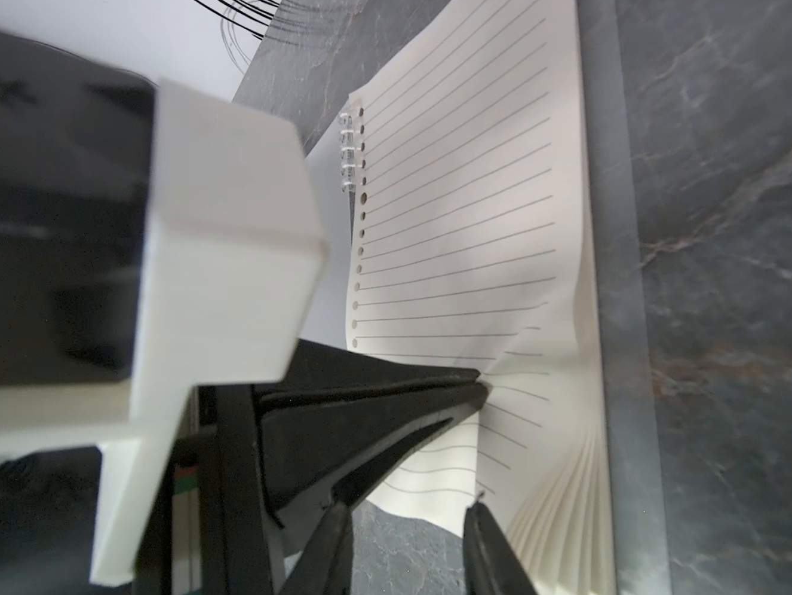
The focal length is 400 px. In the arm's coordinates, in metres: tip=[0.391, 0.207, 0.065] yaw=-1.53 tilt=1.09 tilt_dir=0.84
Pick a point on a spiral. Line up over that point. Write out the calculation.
Spiral: at (348, 147)
Where the gripper would land: (548, 489)
Gap right in the picture ≈ -0.124 m
Gap up in the picture ≈ 0.165 m
Picture right, in the arm's axes = (cos(yaw), sin(yaw)) = (cos(-1.53), sin(-1.53)) = (0.041, -0.999)
Picture up, in the arm's axes = (-sin(yaw), cos(yaw)) = (0.999, 0.041)
Move = gap right × picture right + gap up × picture up = -0.124 × (0.041, -0.999) + 0.165 × (0.999, 0.041) = (0.160, 0.131) m
New position = tip + move = (0.391, 0.207) + (0.160, 0.131) = (0.551, 0.338) m
Length of the move = √(0.160² + 0.131²) = 0.207 m
Lined up to begin with (within 0.02 m)? 0.207 ≥ 0.02, so no
